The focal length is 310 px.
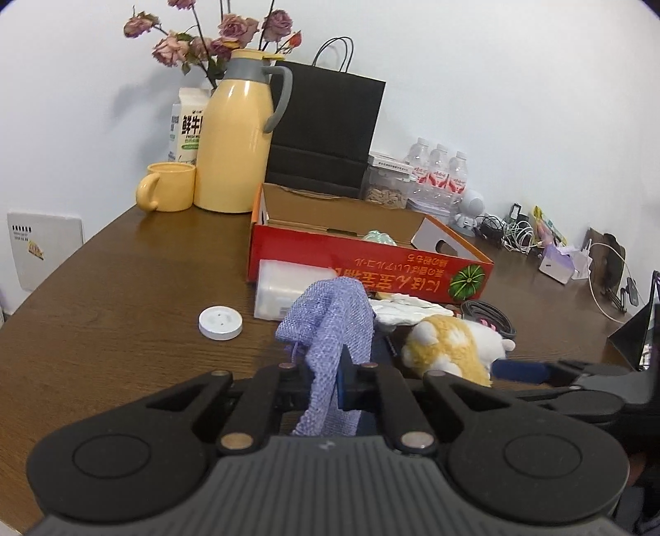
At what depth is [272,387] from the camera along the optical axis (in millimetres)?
86

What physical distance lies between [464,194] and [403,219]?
14.06 inches

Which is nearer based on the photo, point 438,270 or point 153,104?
point 438,270

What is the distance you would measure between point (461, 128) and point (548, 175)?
415 mm

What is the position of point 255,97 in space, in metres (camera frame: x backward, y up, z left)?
(-0.467, 0.314, 0.129)

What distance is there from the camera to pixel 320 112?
0.618m

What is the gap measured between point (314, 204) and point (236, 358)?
0.361 metres

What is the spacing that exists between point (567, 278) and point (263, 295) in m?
0.813

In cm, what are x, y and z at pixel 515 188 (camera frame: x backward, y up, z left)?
(-86.4, 29.1, -62.6)

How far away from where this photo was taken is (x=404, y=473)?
0.049 meters

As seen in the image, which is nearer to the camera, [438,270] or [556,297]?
[438,270]

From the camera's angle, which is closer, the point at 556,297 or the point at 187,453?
the point at 187,453

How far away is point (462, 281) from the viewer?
39.4 centimetres

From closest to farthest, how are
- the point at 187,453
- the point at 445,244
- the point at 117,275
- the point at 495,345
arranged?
the point at 187,453, the point at 495,345, the point at 117,275, the point at 445,244

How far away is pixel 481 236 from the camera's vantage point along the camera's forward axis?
86.8 centimetres

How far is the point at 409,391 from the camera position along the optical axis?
0.275ft

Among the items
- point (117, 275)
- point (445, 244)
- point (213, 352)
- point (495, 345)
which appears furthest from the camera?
point (445, 244)

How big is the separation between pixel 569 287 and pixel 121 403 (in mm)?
947

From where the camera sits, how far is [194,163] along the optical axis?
1.883 ft

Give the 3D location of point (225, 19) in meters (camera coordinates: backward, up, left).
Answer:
(-0.402, 0.478, 0.192)

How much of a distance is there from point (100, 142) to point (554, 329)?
116.5 cm

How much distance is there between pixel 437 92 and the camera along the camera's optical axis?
2.315 ft

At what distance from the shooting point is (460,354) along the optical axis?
22.5cm
